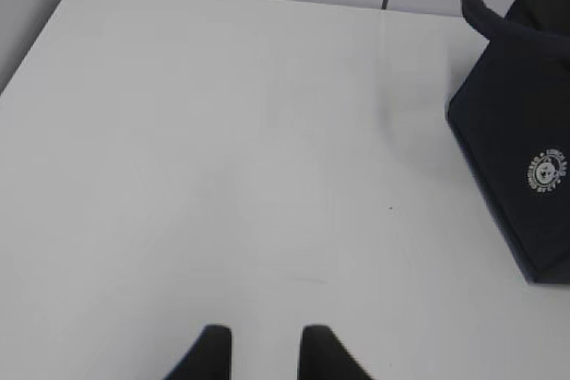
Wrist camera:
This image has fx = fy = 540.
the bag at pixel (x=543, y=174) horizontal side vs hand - Right.
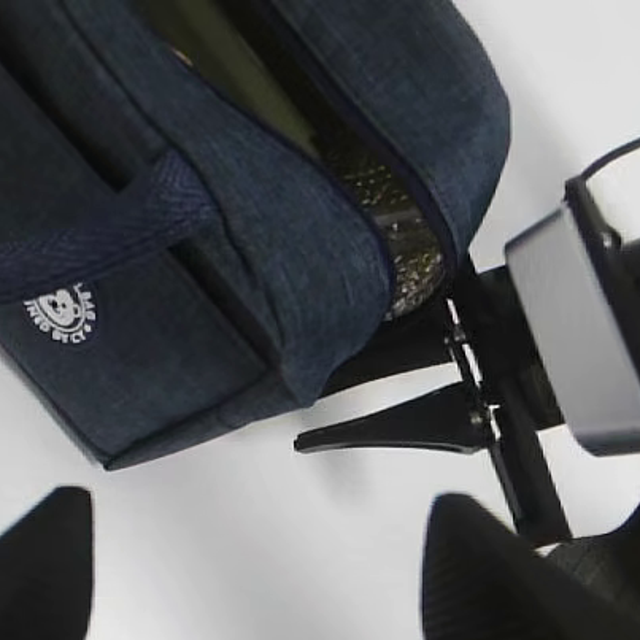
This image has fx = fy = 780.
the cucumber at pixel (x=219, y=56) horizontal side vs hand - Left.
